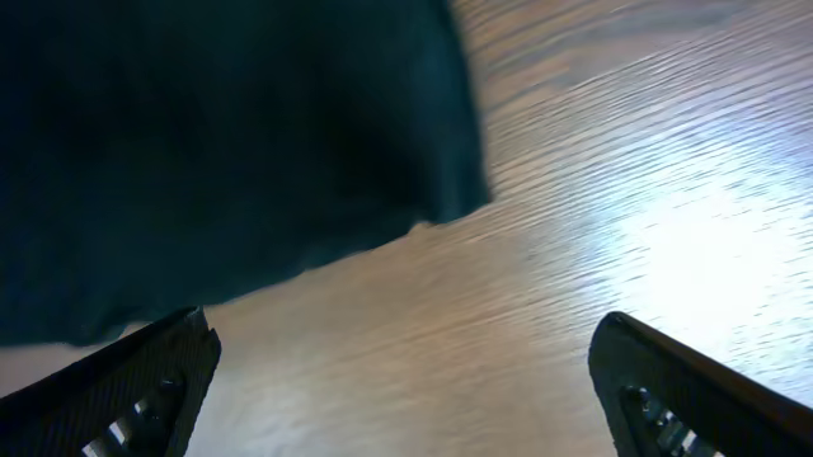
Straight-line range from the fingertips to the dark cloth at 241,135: 10.2 cm.
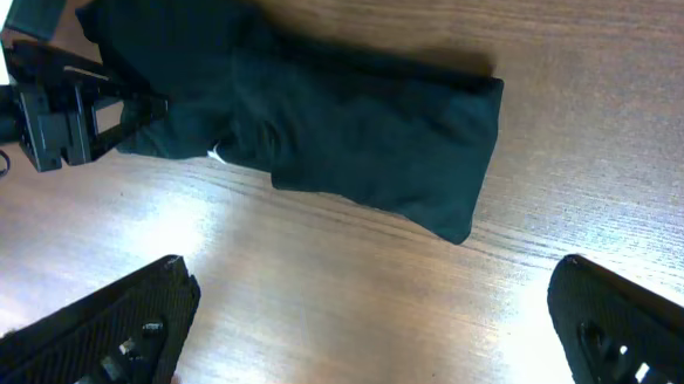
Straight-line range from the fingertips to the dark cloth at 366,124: 20.0 cm.
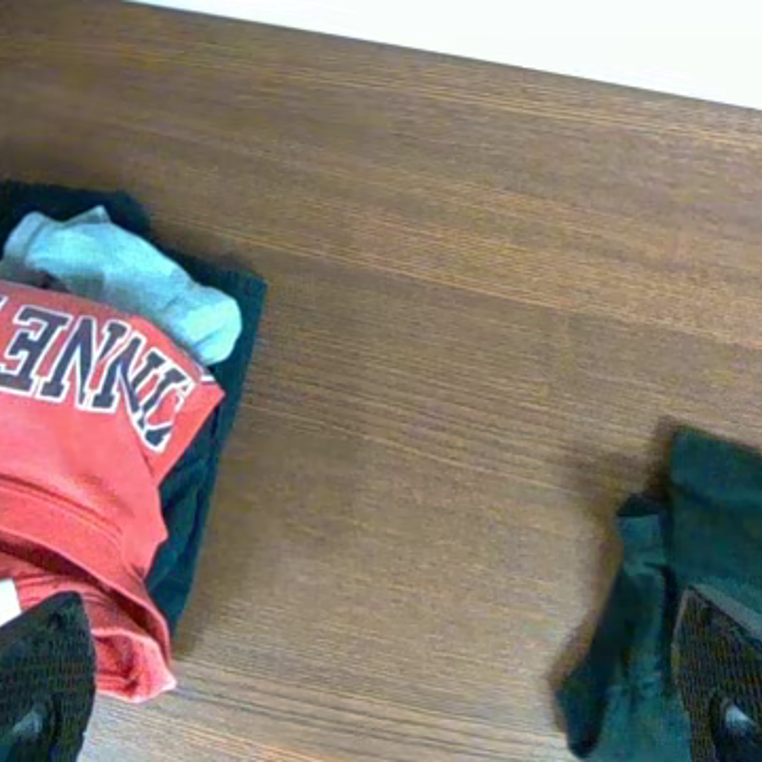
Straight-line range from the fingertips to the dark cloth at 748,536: 33.9 cm.
